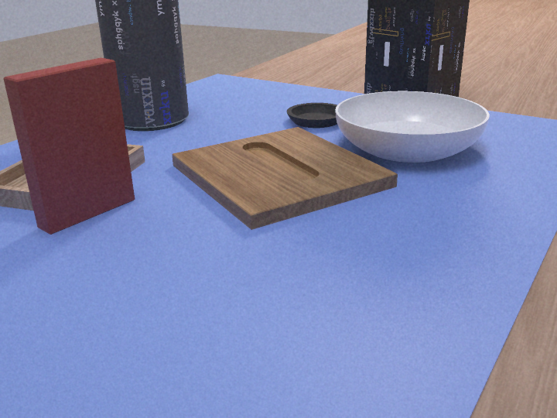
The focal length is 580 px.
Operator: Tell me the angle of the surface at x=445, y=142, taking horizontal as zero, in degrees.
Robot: 77
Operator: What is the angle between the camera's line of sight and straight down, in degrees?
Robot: 64
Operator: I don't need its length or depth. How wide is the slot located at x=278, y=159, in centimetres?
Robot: 2.1
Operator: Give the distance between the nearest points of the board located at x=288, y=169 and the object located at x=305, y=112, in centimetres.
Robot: 2.2
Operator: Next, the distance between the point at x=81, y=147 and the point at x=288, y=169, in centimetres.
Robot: 13.6
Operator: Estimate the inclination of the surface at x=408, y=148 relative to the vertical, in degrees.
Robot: 26
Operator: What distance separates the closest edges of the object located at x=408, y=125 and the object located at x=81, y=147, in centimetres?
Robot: 15.3
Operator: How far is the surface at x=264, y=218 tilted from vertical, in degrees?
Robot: 0
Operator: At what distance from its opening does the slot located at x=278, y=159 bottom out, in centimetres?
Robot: 0.5
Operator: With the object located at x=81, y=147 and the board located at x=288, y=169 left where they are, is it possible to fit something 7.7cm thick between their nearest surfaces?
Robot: Nope
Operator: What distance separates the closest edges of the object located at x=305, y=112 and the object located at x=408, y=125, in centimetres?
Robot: 1.9
